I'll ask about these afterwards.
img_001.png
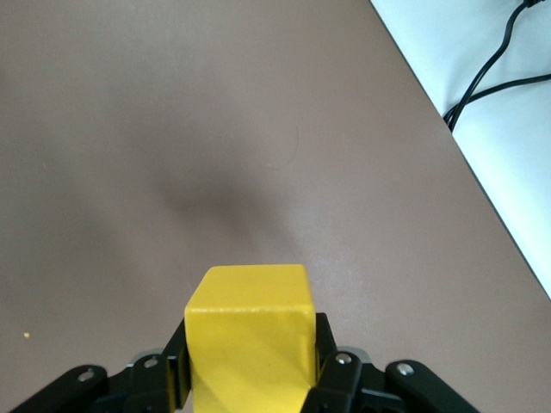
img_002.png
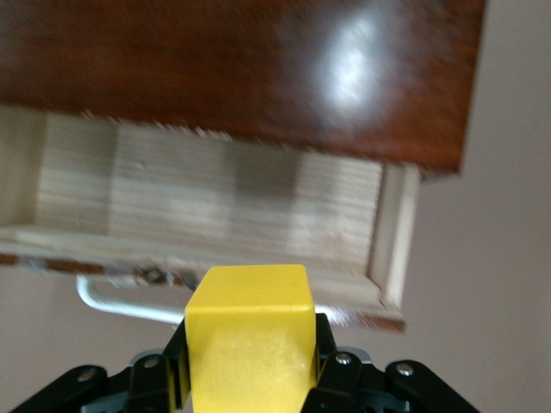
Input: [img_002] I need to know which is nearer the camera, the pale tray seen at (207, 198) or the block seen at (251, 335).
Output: The closer one is the block.
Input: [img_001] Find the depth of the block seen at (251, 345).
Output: Looks like 12.4cm.
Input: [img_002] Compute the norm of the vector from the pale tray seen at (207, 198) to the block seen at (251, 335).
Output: It's about 18.3cm.
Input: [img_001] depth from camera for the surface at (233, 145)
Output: About 34.5cm from the camera.
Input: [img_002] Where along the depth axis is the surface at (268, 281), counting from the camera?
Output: 14.9cm from the camera.
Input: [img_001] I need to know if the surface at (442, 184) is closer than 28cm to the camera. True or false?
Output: False.
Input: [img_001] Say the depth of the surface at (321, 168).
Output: The surface at (321, 168) sits about 34.7cm away.
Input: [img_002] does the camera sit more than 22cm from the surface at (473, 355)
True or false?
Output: True.
